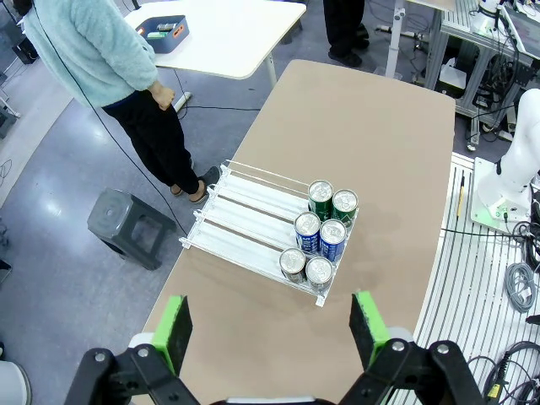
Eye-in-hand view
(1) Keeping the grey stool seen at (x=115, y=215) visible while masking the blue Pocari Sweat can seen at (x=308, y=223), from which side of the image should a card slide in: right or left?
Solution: Right
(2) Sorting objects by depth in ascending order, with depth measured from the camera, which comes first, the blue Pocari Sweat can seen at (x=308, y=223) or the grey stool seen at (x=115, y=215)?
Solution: The blue Pocari Sweat can
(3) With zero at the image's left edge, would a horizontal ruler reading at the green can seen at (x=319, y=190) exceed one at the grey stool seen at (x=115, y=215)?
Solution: Yes
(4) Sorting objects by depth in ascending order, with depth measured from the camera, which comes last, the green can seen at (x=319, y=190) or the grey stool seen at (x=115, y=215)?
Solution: The grey stool
